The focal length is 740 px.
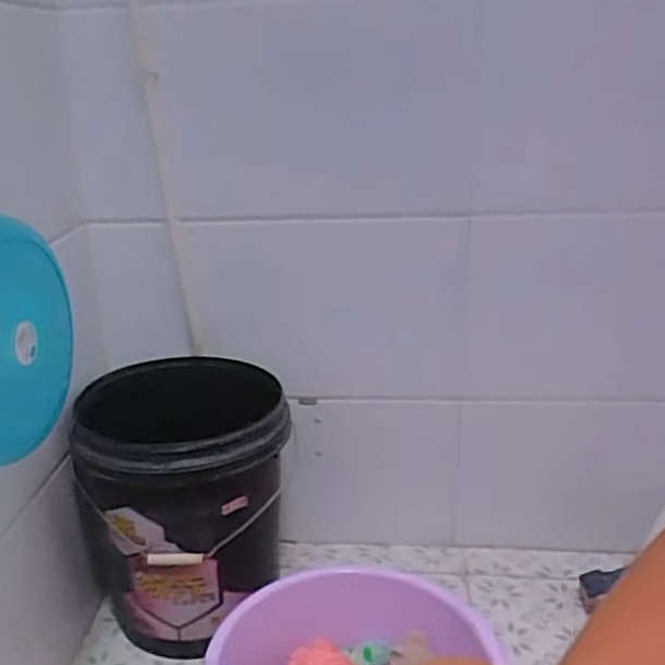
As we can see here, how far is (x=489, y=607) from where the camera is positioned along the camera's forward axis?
3.992 feet

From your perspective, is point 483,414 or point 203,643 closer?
point 203,643

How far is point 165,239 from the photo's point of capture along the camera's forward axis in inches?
48.81

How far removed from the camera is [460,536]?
147.2cm

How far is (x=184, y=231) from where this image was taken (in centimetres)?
121.3

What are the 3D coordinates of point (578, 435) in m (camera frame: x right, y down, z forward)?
(0.461, 0.194, 1.400)

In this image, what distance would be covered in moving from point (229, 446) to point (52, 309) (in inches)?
13.36

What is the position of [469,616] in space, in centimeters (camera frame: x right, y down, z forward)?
(18.2, 37.7, 97.0)

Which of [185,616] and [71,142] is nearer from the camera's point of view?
[185,616]

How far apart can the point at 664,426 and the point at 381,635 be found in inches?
28.26

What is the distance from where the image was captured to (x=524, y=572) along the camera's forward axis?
1.279m

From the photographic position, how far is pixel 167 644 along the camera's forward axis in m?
1.072

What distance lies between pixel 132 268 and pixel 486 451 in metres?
0.727

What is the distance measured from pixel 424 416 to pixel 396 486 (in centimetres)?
18.1

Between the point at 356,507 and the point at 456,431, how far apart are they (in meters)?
0.241

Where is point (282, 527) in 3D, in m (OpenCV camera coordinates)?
(-0.092, 0.358, 1.332)

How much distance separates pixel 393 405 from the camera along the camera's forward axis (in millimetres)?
1262

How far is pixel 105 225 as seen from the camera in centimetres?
120.4

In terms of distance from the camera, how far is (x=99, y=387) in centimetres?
116.8

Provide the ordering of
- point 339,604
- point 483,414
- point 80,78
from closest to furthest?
point 339,604, point 80,78, point 483,414

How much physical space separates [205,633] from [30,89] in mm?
863

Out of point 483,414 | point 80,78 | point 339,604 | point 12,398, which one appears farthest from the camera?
point 483,414

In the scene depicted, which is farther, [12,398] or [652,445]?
[652,445]
